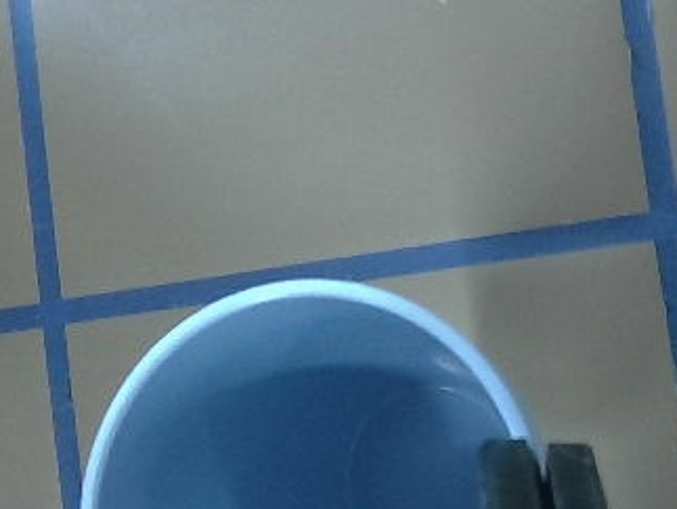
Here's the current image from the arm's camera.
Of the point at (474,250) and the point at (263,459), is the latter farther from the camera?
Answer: No
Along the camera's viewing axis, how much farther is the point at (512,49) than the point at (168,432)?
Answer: 13.7 centimetres.
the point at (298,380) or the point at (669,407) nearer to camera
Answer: The point at (298,380) is closer to the camera.
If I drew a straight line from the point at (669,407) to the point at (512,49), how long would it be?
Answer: Around 13.5 centimetres.
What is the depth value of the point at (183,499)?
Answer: Estimated at 20.9 centimetres.
